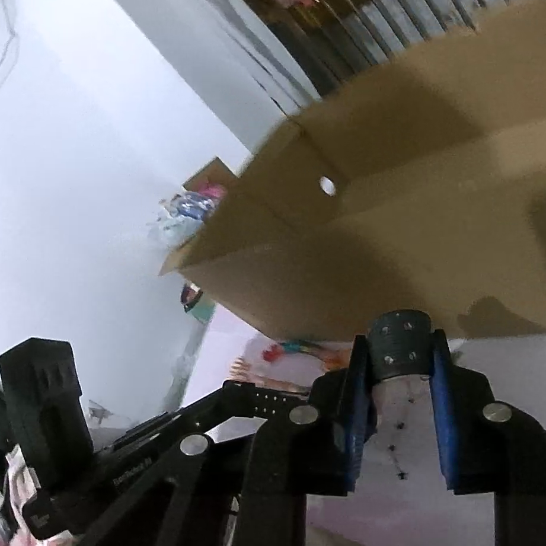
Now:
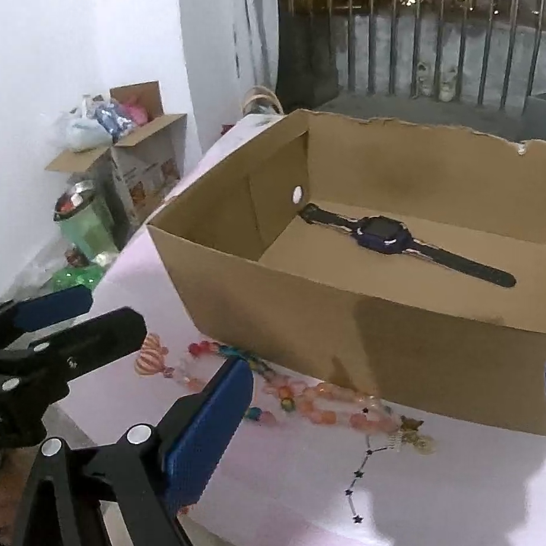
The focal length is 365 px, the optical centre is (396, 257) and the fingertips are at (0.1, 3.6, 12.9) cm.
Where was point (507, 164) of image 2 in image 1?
[474, 50]
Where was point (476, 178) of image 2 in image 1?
[462, 79]
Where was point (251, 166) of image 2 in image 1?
[259, 184]
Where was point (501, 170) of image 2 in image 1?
[478, 55]
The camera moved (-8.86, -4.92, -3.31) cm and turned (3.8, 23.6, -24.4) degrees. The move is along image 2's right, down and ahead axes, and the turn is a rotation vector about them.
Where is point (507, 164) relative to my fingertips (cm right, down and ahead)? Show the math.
Same point in image 1: (474, 50)
Lens distortion: too large to triangulate
Depth: about 33.1 cm
Right of the camera: about 10.6 cm
Down from the camera: about -8.9 cm
Offset = (right, down, depth) - fingertips = (10.6, -8.9, 33.1) - (0.1, 3.6, 12.9) = (10.5, -12.5, 20.2) cm
Would the fingertips close on that exact spot? no
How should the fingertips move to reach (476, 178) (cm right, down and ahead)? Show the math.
Same point in image 1: (462, 79)
Lens distortion: too large to triangulate
Depth: about 35.4 cm
Right of the camera: about 8.0 cm
Down from the camera: about -7.9 cm
Offset = (right, down, depth) - fingertips = (8.0, -7.9, 35.4) - (0.1, 3.6, 12.9) = (7.9, -11.5, 22.5) cm
Would the fingertips close on that exact spot? no
